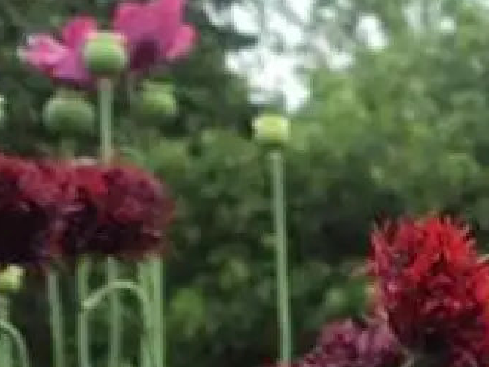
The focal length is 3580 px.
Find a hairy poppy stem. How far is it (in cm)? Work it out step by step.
Position in the image: (282, 257)
Opposite edges: (276, 150), (286, 364)
Span in the image = √((286 − 276)² + (364 − 150)²) = 214 px
True span ≈ 8.3 cm
Distance from the camera = focal length × true span ÷ span in the image = 3580 × 8.3 ÷ 214 = 138.9 cm
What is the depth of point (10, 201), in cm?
116.2
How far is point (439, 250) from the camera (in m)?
0.95
